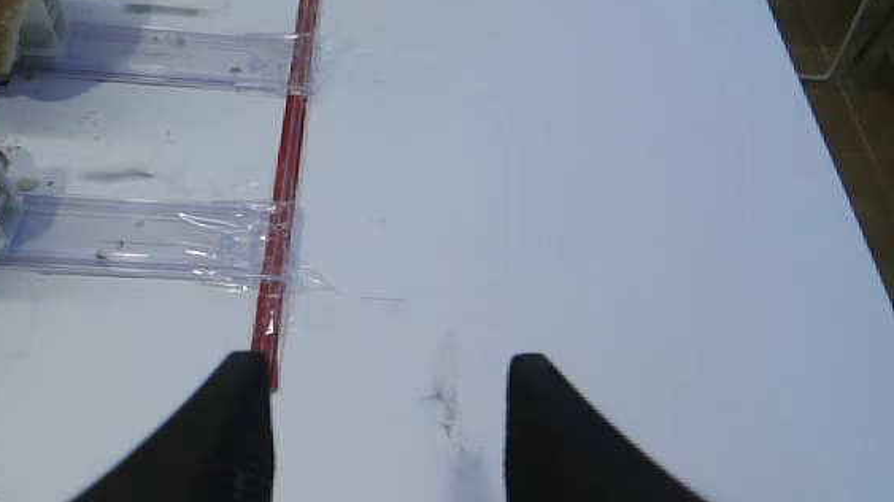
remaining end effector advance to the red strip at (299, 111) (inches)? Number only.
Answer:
10.5
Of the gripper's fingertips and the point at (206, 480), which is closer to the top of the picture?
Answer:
the gripper's fingertips
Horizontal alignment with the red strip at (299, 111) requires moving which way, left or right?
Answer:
left
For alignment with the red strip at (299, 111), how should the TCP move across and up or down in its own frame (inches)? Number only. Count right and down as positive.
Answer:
-1.7, 1.0
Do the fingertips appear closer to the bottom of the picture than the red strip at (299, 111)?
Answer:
yes
